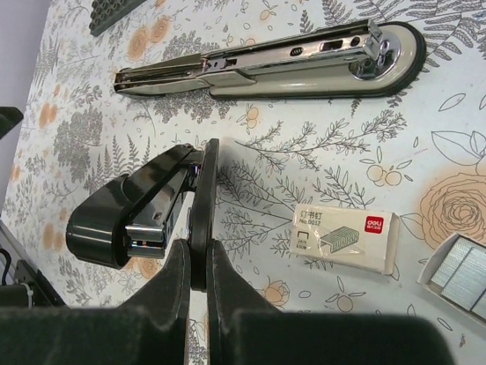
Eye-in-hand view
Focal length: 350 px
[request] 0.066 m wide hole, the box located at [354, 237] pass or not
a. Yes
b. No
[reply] a
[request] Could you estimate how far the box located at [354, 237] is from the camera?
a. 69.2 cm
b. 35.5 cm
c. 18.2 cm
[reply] c
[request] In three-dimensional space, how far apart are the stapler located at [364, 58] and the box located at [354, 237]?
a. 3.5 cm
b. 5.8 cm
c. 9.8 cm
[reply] c
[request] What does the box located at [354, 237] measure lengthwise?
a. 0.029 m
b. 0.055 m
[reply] b
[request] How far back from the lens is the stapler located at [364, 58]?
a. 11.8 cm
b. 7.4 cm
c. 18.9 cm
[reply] c
